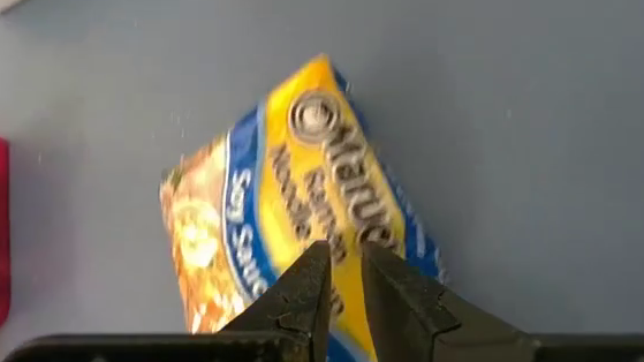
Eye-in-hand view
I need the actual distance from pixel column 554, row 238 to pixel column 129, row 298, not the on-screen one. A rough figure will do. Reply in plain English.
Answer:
Taking depth into account, pixel column 554, row 238 and pixel column 129, row 298 are 22 cm apart.
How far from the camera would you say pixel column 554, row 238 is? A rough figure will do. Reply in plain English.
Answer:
Measured from the camera, pixel column 554, row 238 is 13 cm away.
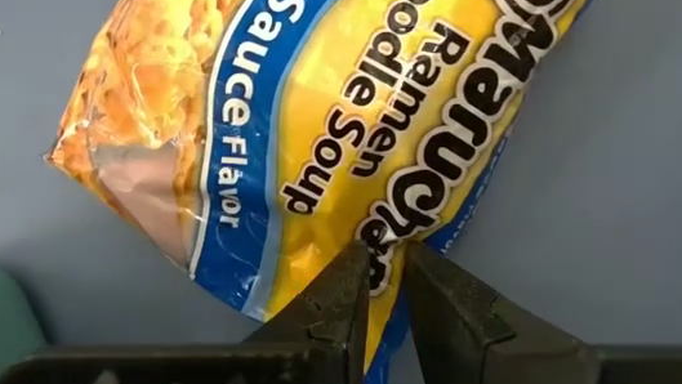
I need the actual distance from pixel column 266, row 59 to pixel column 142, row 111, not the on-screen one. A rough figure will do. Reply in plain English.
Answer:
Taking depth into account, pixel column 266, row 59 and pixel column 142, row 111 are 3 cm apart.
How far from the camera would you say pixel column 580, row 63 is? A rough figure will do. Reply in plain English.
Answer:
Measured from the camera, pixel column 580, row 63 is 11 cm away.
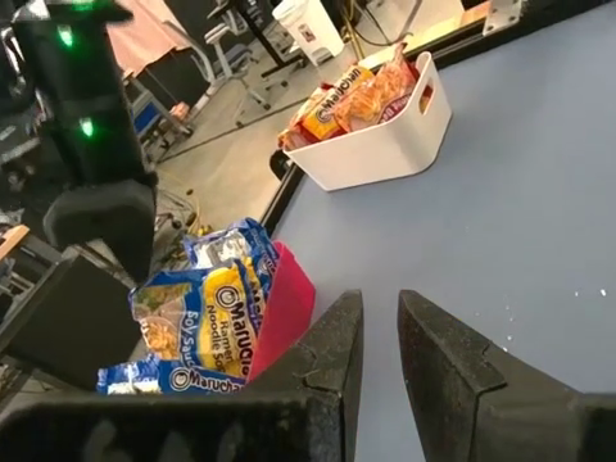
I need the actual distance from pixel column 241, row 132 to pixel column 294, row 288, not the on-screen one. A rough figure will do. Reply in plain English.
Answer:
Taking depth into account, pixel column 241, row 132 and pixel column 294, row 288 are 388 cm apart.
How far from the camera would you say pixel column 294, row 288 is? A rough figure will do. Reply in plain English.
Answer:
Measured from the camera, pixel column 294, row 288 is 42 cm away.
